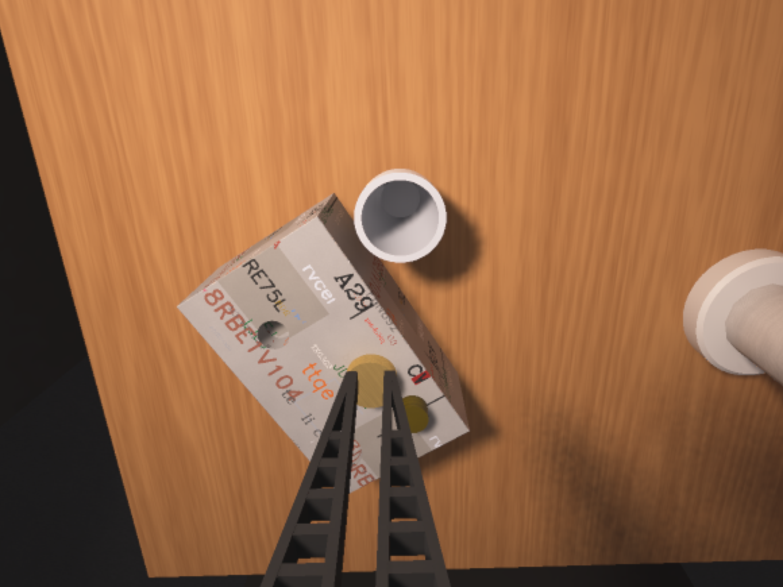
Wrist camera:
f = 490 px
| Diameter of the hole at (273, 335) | 0.018 m |
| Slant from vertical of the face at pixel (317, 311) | 90 degrees |
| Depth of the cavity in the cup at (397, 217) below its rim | 0.057 m |
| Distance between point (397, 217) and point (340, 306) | 0.081 m |
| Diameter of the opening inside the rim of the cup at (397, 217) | 0.042 m |
